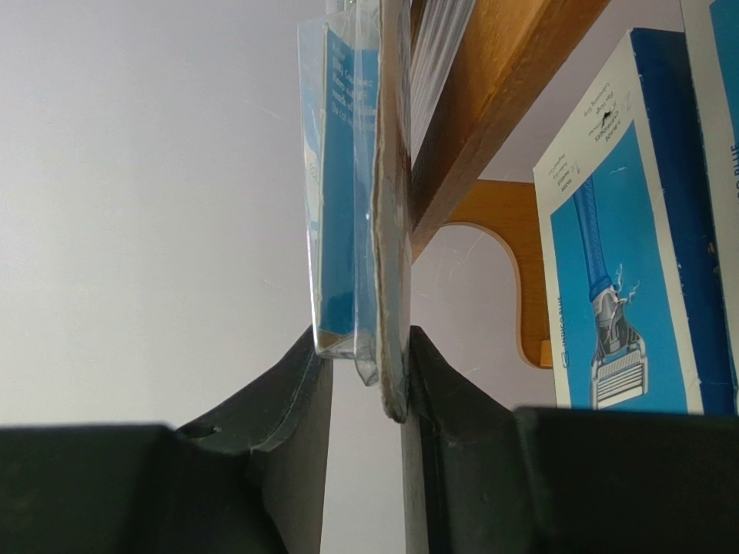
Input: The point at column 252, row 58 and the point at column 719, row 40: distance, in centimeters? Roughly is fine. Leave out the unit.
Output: 38
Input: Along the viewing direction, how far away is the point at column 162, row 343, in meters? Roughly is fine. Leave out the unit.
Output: 0.52
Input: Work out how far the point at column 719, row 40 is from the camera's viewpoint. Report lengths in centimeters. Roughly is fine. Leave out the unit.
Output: 17
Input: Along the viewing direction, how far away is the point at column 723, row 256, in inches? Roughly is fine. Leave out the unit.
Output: 6
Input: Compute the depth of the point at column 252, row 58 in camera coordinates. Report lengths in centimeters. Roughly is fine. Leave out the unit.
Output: 44
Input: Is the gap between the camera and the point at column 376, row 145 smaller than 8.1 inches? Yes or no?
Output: Yes.
